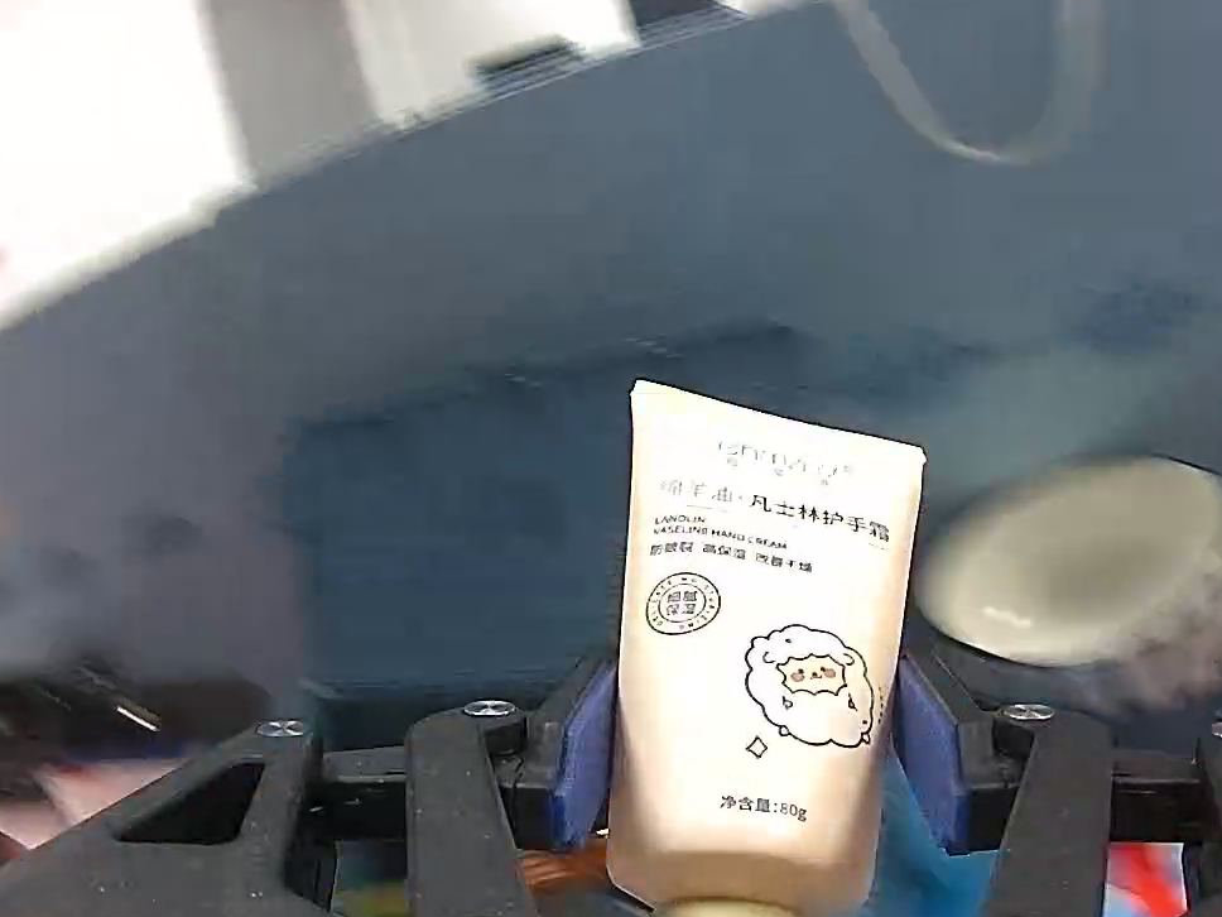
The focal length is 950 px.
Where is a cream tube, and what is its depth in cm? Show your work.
Position in the image: (770, 538)
Edges: (620, 652), (895, 667)
Size in the image = √((895 − 620)² + (667 − 652)²) = 275 px
Physical size ≈ 3.3 cm
Distance from the camera = focal length × physical size / size in the image = 950 × 3.3 / 275 = 11.4 cm
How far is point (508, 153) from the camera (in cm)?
31.8
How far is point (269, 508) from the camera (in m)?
0.404
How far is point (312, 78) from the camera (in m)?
3.343
